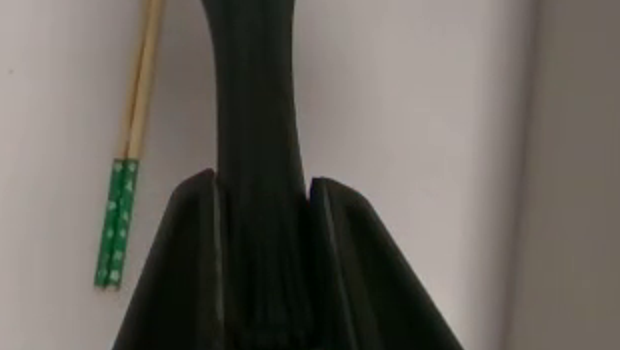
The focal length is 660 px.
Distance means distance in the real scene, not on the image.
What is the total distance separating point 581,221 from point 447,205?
0.09m

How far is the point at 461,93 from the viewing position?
41.9 centimetres

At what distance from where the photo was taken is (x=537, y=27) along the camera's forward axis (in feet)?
1.35

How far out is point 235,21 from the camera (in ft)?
0.51

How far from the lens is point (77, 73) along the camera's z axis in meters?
0.39

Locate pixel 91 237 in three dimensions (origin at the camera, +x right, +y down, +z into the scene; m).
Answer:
(-0.128, 0.036, 0.367)

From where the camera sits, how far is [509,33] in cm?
42.2

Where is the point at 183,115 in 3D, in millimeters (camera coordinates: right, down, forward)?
(-78, -36, 394)

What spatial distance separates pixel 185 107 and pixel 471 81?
0.579 ft

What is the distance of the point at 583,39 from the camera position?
1.133ft

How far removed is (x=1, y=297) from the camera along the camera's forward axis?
351 millimetres

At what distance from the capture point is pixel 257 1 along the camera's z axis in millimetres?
160

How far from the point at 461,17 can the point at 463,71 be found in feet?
0.12

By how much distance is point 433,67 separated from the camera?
421mm

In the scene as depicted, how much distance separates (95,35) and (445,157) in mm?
227

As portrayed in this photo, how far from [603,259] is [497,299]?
10.1 cm

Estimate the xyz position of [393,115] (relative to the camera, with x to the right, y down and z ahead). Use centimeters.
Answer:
(4.9, -3.6, 41.1)

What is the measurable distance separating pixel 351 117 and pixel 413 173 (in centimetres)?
5.0
